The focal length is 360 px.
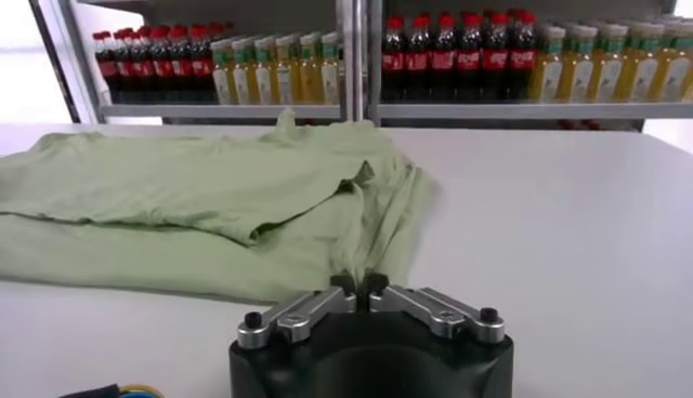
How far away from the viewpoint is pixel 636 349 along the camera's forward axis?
20.6 centimetres

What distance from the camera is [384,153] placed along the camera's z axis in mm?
467

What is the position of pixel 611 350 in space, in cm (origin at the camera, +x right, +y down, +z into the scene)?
(15.1, 8.6, 20.6)

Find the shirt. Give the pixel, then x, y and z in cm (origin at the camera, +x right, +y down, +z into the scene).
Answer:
(195, 195), at (-16.7, -0.8, 38.6)

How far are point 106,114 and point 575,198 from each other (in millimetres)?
1466

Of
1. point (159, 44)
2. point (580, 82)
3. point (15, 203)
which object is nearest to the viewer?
point (15, 203)

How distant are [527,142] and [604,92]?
2.213ft

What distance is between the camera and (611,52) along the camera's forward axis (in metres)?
0.92

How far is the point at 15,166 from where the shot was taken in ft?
1.63

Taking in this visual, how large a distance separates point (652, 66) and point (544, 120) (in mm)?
309

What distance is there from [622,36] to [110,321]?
3.888ft

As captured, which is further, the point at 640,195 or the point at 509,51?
the point at 509,51

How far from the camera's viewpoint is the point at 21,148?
0.57 meters

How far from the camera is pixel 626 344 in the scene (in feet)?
0.69

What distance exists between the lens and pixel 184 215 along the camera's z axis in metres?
0.34

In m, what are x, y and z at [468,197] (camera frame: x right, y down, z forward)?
(0.122, -0.006, 0.373)

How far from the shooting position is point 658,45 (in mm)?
900

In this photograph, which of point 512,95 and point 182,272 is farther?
point 512,95
